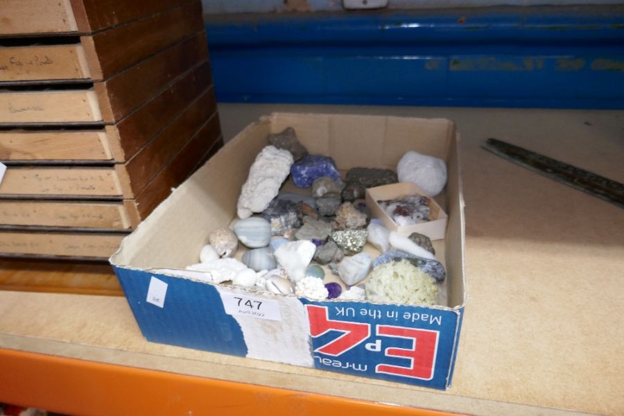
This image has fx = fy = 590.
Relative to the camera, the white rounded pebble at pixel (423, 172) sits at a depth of 76 cm.
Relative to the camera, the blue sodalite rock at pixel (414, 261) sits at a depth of 62 cm.
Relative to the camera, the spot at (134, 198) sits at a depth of 61 cm.
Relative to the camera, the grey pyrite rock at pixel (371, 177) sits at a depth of 79 cm.
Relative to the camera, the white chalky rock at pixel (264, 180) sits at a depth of 75 cm.
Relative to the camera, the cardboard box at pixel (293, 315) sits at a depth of 51 cm.
